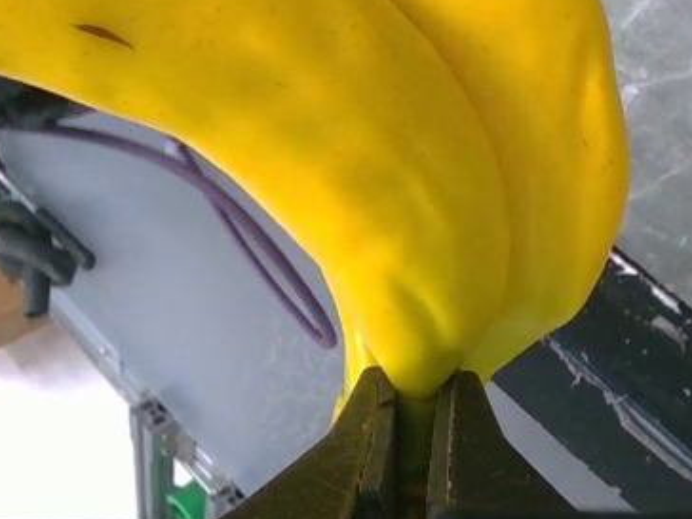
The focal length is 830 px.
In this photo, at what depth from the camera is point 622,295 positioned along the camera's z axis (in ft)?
1.107

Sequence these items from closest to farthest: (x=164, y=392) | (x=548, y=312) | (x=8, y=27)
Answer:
(x=8, y=27) < (x=548, y=312) < (x=164, y=392)

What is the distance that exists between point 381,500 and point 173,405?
0.748 m

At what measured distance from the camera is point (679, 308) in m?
0.319

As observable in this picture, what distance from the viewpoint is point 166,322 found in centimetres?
72.3

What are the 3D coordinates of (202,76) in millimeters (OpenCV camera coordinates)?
(-18, -24, 111)

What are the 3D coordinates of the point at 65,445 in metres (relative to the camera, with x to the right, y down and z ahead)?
(-0.877, 0.593, 2.750)

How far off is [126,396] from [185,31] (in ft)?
2.742

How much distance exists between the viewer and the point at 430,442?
0.334 ft

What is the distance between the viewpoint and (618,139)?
128mm

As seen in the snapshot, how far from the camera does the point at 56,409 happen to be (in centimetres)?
276.7

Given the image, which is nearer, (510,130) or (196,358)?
(510,130)

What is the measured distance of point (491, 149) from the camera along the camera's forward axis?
0.121m

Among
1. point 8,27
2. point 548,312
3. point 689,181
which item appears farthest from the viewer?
point 689,181

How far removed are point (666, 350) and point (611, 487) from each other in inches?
3.74

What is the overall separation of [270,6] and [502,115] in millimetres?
37

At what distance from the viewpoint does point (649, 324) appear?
33.3 cm

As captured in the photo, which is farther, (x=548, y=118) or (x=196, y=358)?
(x=196, y=358)

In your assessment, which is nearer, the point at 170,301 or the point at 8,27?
the point at 8,27

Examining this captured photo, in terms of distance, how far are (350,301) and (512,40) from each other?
4.5cm

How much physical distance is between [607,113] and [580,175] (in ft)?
0.035

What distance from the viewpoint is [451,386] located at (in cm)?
12.4

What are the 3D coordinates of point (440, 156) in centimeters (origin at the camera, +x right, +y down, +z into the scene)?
(1.3, -1.4, 11.4)
